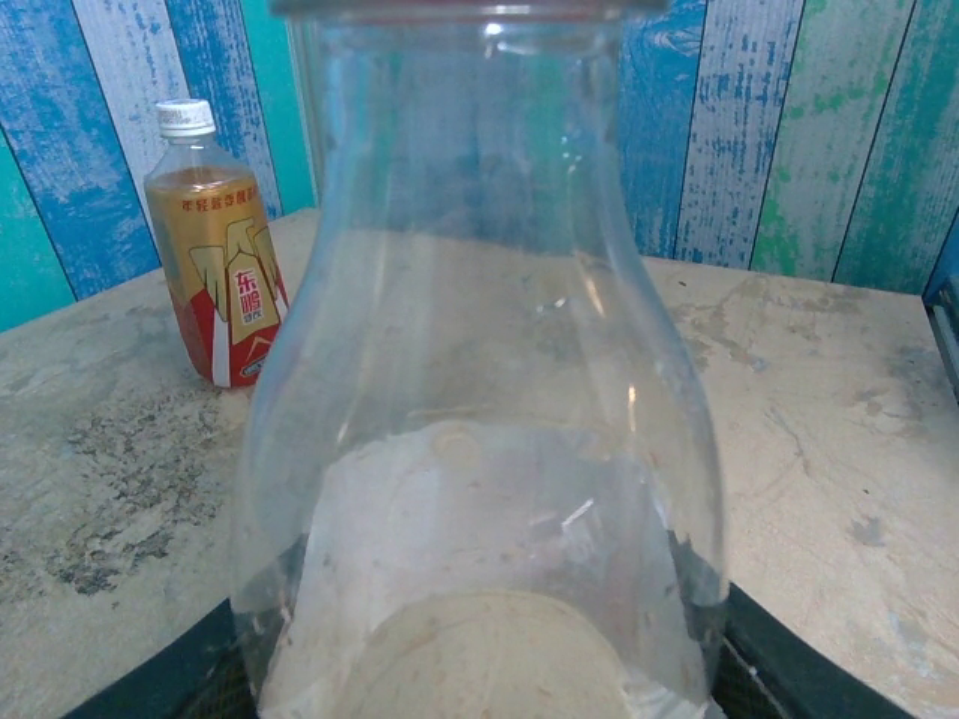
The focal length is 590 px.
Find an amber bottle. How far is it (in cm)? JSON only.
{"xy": [218, 246], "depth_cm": 36.1}
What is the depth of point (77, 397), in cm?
40.7
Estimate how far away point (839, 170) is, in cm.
54.9
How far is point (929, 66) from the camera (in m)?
0.484
